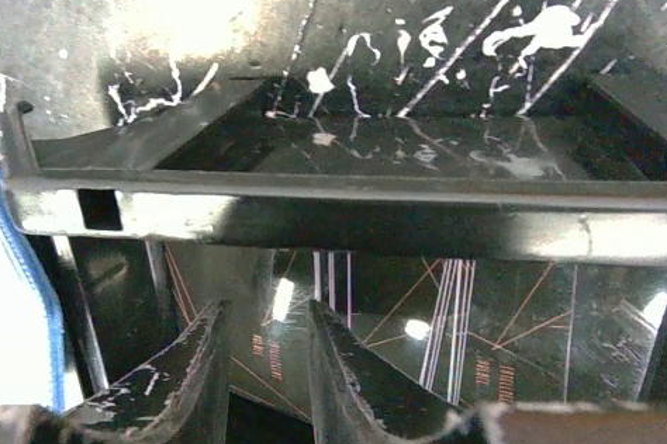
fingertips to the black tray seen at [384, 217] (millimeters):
82
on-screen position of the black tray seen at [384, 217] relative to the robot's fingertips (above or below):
above
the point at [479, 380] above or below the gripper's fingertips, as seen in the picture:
below
